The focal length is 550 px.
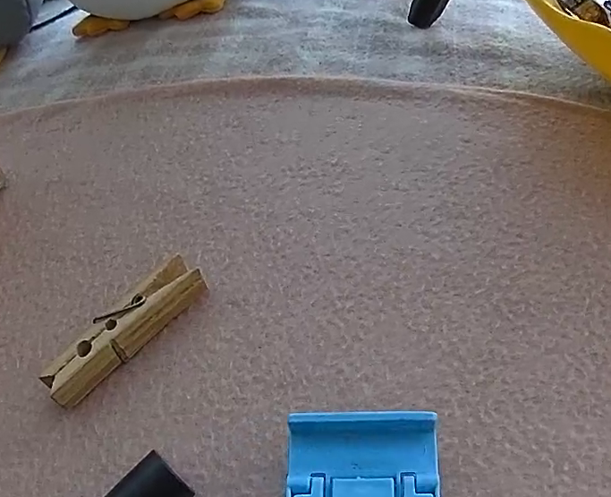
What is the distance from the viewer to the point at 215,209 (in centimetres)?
20.1

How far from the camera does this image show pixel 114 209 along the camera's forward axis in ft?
0.692

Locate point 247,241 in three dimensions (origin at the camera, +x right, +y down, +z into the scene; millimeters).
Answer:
(-20, -3, 189)

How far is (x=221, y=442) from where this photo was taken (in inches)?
5.65

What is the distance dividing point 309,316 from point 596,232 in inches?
4.09

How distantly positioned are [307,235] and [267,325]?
0.120ft

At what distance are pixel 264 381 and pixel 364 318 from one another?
0.114ft

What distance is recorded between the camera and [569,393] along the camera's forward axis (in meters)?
0.139

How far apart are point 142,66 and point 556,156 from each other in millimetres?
213

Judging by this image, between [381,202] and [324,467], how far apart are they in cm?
10.1

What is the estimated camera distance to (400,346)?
156 millimetres

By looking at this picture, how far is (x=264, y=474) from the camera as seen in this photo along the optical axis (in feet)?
0.447

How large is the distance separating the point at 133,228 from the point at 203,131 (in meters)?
0.057

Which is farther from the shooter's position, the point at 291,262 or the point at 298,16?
the point at 298,16

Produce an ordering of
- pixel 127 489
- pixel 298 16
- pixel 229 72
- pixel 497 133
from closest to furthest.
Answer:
1. pixel 127 489
2. pixel 497 133
3. pixel 229 72
4. pixel 298 16

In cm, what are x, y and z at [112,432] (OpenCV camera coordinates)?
(-5.8, 5.1, 15.0)

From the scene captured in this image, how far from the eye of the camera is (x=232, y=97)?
0.248m

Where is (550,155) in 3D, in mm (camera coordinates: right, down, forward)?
(93, -41, 202)

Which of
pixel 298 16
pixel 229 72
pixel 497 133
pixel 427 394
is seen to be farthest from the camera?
pixel 298 16

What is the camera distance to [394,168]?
0.668 feet

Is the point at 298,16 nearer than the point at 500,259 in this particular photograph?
No

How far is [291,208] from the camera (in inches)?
7.71
